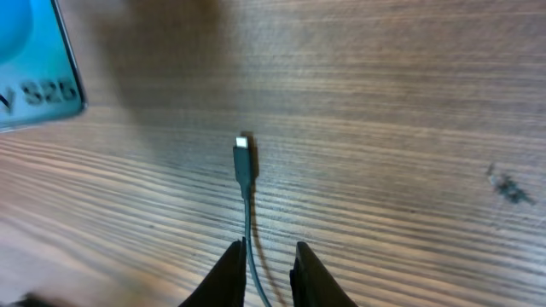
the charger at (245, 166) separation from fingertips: 8.1 cm.
